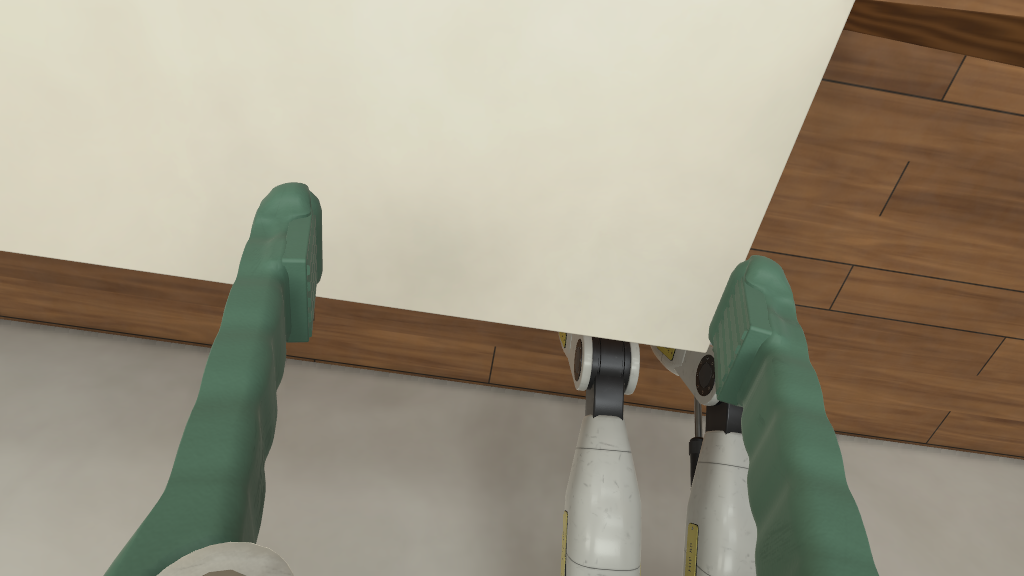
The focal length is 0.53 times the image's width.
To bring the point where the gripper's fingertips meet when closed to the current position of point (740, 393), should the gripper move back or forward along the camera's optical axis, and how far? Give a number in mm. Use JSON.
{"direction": "back", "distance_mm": 28}

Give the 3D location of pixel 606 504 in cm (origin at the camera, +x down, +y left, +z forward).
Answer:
(29.7, -13.0, 76.4)

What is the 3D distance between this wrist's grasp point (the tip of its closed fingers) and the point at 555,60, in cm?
27.0

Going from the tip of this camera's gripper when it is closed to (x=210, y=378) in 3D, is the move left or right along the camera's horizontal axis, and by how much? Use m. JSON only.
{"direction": "left", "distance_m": 0.057}

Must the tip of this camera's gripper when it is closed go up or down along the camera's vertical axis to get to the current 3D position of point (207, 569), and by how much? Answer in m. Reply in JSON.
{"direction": "down", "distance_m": 0.041}

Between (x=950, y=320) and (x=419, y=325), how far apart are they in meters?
1.362

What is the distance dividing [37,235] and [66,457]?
0.944m

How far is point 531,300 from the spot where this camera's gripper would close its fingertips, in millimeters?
323

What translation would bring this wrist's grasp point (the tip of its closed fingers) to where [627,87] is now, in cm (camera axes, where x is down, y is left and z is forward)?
(-13.8, -8.0, 22.8)

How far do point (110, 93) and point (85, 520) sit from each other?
39.32 inches

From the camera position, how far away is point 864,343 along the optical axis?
4.792ft

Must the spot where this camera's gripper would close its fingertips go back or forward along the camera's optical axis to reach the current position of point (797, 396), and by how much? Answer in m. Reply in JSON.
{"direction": "back", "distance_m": 0.055}

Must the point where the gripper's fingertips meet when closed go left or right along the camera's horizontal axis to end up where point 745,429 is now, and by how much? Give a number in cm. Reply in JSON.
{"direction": "right", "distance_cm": 5.2}

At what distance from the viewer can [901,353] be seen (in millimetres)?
1475

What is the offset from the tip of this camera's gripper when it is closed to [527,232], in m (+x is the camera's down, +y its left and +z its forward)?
(-0.039, -0.009, 0.288)

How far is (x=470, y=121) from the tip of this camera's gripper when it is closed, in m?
0.272

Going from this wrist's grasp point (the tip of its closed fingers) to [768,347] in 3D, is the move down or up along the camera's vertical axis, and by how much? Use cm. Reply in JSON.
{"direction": "down", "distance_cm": 2.2}

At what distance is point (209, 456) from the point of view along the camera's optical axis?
8.4cm

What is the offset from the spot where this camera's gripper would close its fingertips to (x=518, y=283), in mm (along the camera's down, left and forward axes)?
(3, -1, 313)

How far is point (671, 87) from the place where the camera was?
40.4 centimetres
